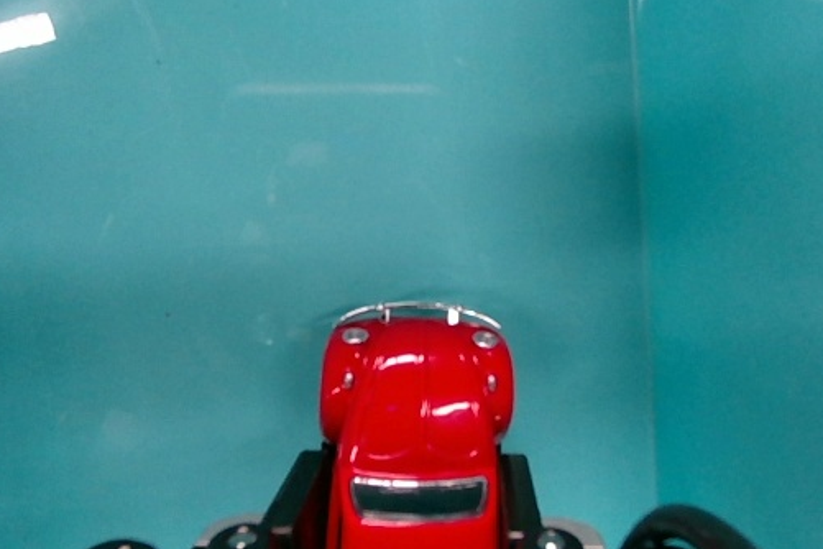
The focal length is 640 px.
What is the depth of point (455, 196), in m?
0.17
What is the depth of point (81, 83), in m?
0.15
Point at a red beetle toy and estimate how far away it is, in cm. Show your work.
Position in the image: (418, 388)
Edges: (334, 474), (498, 477)
Span in pixels = sqrt((498 - 334)**2 + (477 - 474)**2) = 164 px
Actual span ~ 3.5 cm
Distance = focal length * actual span / span in pixels = 640 * 3.5 / 164 = 13.7 cm
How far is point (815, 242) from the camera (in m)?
0.12
